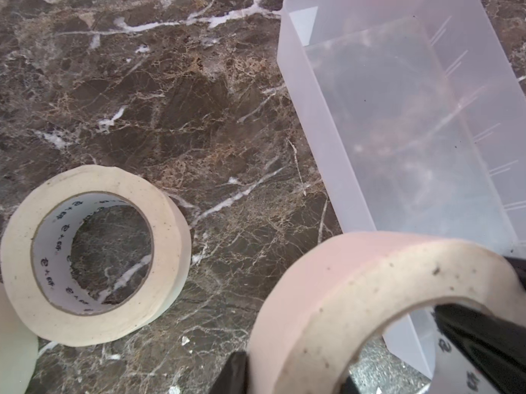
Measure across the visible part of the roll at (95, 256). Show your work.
True size ≈ 11.5 cm
Endpoints: (53, 177), (134, 329)
Apparent size = √((134 - 53)² + (329 - 177)²) = 172 px
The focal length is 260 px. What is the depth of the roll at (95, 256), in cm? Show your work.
Depth = focal length × true size / apparent size = 260 × 11.5 / 172 = 17.4 cm
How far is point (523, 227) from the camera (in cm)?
24.6
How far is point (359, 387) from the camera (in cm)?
21.9
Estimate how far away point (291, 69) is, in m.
0.22
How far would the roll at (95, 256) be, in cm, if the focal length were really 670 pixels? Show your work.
Depth = focal length × true size / apparent size = 670 × 11.5 / 172 = 44.8 cm
